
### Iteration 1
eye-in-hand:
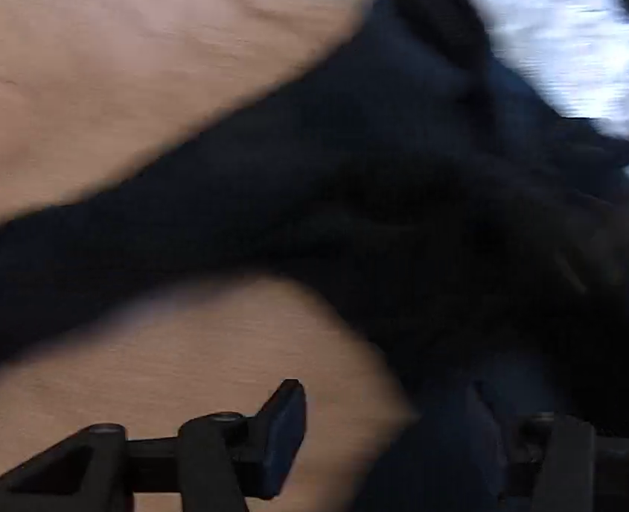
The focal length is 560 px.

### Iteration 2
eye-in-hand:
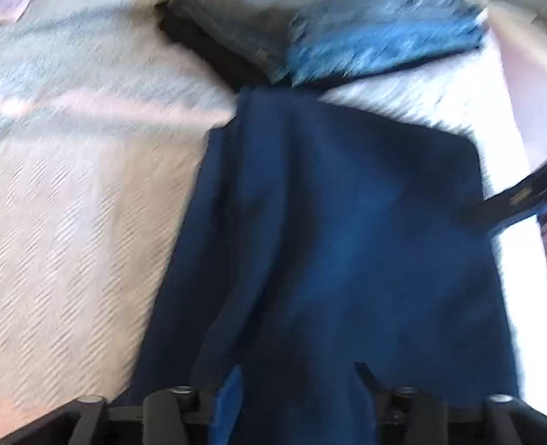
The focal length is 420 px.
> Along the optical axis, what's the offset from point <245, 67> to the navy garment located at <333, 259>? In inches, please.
-6.4 inches.
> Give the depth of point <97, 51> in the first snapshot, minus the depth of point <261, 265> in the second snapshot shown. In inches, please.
4.5 inches.
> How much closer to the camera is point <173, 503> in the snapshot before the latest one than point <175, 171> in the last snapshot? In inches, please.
4.7 inches.
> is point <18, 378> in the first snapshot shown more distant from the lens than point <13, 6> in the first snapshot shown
No.
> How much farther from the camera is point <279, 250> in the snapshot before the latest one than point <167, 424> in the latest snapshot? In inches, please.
7.0 inches.
